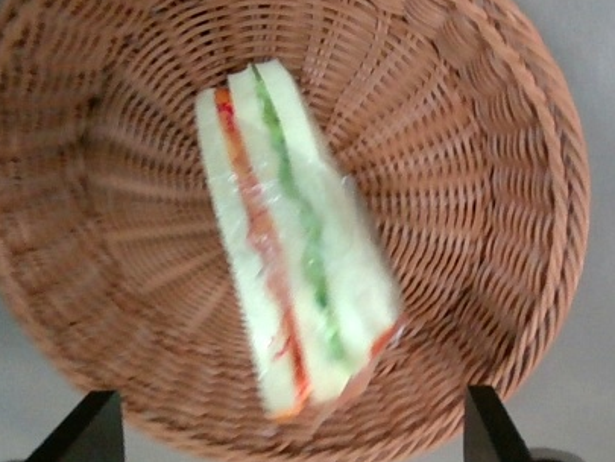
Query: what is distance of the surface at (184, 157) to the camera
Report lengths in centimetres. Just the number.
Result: 31.2
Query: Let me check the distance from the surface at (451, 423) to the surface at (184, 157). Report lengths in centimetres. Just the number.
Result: 19.3
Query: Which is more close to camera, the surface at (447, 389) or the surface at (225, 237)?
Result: surface at (225, 237)
